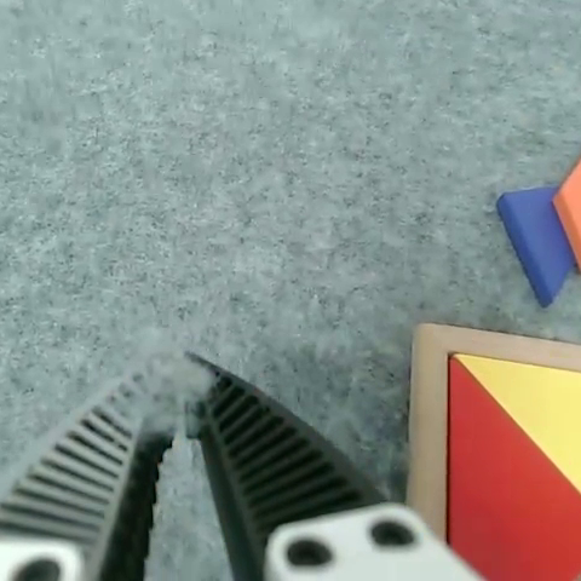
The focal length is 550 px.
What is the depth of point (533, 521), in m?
0.158
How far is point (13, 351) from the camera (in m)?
0.179
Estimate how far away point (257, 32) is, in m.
0.248
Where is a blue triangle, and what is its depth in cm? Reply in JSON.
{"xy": [528, 214], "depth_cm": 20.3}
